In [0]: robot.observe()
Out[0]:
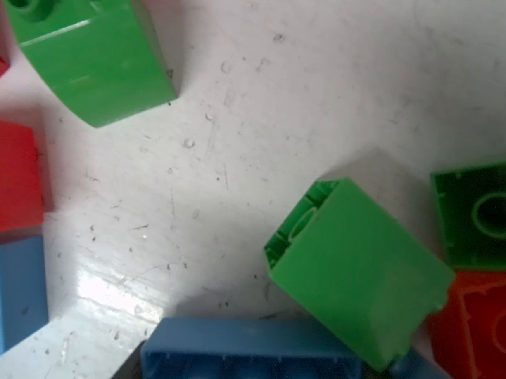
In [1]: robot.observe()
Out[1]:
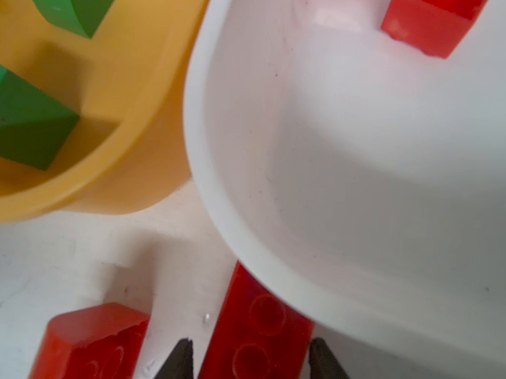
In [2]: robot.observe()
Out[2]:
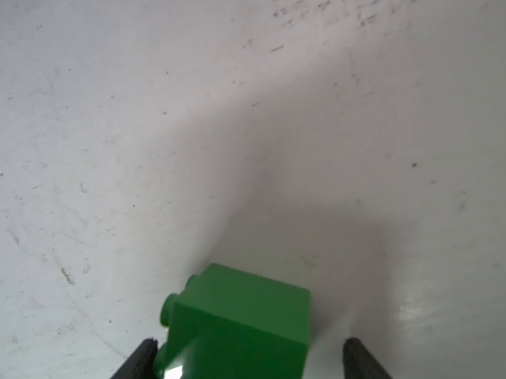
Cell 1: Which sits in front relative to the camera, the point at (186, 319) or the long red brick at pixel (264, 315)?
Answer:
long red brick at pixel (264, 315)
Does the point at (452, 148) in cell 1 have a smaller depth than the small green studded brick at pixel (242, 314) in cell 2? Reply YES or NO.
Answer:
NO.
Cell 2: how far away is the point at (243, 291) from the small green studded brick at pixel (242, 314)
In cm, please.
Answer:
1.3
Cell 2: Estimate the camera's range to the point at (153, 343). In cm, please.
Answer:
8.9
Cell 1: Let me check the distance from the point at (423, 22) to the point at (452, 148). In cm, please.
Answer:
5.1
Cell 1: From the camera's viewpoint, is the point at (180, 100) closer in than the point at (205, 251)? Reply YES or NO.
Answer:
YES.
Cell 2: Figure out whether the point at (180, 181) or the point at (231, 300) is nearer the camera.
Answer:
point at (231, 300)
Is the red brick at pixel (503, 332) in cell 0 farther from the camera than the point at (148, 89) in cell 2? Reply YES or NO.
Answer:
NO.
